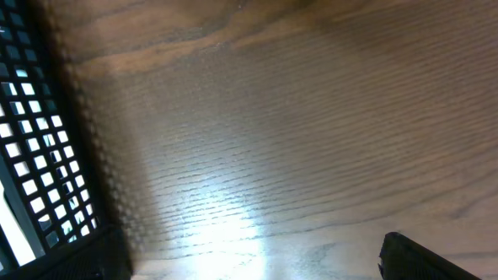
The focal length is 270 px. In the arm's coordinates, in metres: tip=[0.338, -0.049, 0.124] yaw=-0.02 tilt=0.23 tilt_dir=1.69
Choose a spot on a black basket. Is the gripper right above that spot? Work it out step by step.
Black basket: at (51, 196)
Where the gripper would land: (256, 159)
Gap right in the picture: about -0.138 m
Gap up in the picture: about -0.016 m
Picture right, in the arm's axes = (cos(yaw), sin(yaw)) = (cos(-0.02), sin(-0.02)) = (1.000, -0.020)
Picture up, in the arm's axes = (-sin(yaw), cos(yaw)) = (0.020, 1.000)
Move = gap right * picture right + gap up * picture up = -0.138 * (1.000, -0.020) + (-0.016) * (0.020, 1.000) = (-0.138, -0.013) m
Goal = tip + move = (0.338, -0.049) + (-0.138, -0.013) = (0.200, -0.062) m
Distance to move = sqrt((-0.138)^2 + (-0.013)^2) = 0.139 m
Lined up (within 0.02 m)? 0.139 >= 0.02, so no
